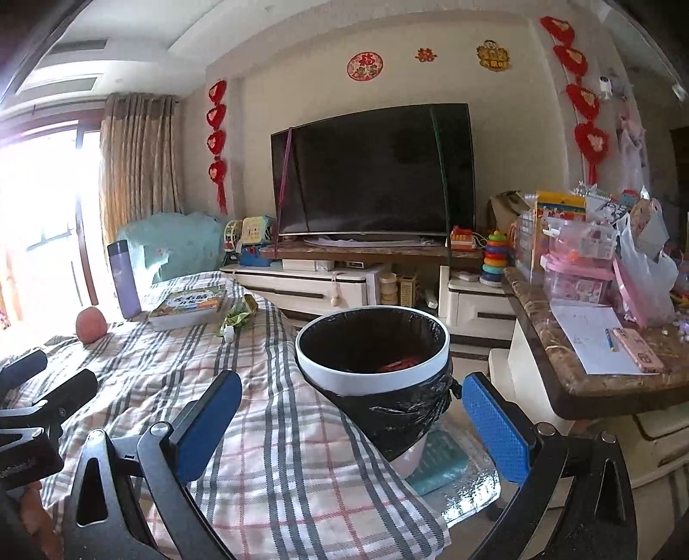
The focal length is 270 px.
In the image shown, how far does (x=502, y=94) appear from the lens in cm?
96.8

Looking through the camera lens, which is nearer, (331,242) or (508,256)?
(508,256)

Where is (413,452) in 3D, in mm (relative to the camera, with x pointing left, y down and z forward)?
(-92, 225, 326)

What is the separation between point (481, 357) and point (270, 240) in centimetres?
143.2

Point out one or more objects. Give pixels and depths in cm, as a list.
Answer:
- lined trash bin [373,345]: 42.9 cm

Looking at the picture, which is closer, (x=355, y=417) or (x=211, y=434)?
(x=211, y=434)

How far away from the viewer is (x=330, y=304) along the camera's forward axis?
4.624 ft

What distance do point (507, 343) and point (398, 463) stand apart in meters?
0.988

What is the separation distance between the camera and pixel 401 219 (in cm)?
131.3

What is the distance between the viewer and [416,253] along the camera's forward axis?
1168 mm

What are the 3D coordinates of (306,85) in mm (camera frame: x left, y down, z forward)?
(301, -1481, 1411)

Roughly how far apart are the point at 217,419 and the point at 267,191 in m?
2.012

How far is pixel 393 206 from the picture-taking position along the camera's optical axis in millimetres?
1302

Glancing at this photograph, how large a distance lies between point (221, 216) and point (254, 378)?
6.677 ft

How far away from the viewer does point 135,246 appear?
59.86 inches

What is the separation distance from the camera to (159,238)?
1586 mm

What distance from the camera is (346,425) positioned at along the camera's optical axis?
0.234 meters

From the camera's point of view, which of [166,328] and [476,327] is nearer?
[166,328]
